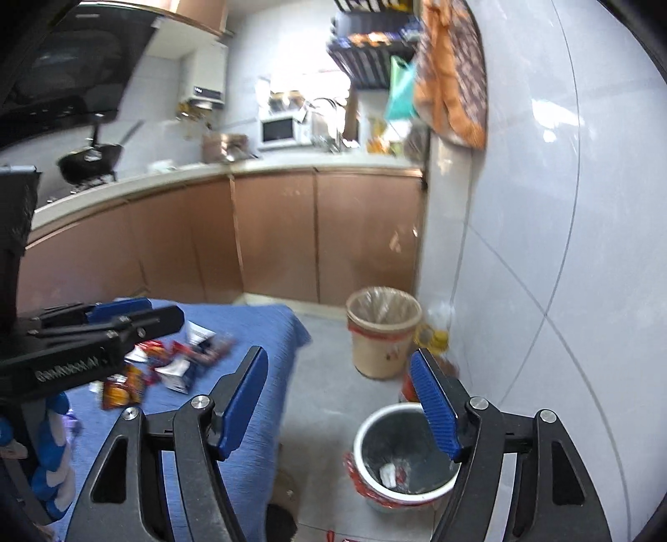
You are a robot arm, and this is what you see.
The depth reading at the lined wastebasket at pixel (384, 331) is 32.1 inches.
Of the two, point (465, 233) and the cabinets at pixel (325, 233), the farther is the cabinets at pixel (325, 233).
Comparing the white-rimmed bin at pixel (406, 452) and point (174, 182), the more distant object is point (174, 182).
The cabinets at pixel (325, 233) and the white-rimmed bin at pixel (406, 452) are 36.4 inches apart.
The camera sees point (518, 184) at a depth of 14.7 inches.
